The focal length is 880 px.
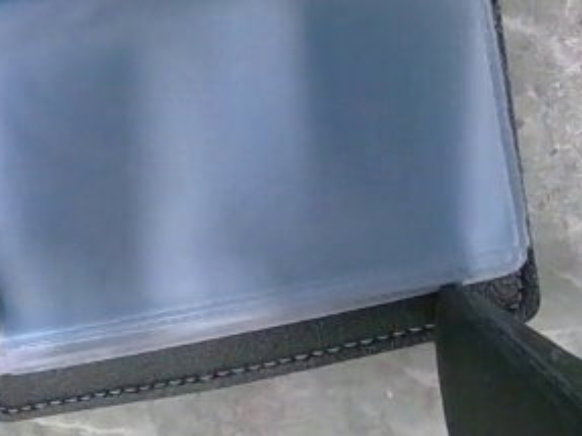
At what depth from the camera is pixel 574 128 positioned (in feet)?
0.476

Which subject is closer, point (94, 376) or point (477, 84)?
point (477, 84)

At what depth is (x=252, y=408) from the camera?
167mm

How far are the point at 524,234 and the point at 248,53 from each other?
0.055m

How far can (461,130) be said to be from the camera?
135 mm

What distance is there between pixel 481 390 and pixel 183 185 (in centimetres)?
5.4

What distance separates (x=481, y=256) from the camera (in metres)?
0.144

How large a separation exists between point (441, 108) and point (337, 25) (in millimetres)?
20

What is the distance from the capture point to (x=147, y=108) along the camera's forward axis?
0.132 m

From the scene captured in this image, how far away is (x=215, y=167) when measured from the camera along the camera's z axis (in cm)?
13.6

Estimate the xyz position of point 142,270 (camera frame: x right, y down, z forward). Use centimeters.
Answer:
(-2.4, 0.9, 14.3)

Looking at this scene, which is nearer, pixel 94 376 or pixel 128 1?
pixel 128 1

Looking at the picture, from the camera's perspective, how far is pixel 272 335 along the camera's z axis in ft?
0.505

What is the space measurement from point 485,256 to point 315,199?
0.030 meters

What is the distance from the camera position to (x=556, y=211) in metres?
0.151

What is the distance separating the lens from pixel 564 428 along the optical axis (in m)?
0.092

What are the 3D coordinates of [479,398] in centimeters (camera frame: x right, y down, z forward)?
(2.6, 2.5, 12.3)

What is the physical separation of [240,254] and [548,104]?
2.18 inches

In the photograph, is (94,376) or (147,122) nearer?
(147,122)

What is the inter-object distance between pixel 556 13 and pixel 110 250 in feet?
0.262

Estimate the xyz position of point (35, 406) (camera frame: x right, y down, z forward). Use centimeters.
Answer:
(-4.9, 3.6, 16.4)
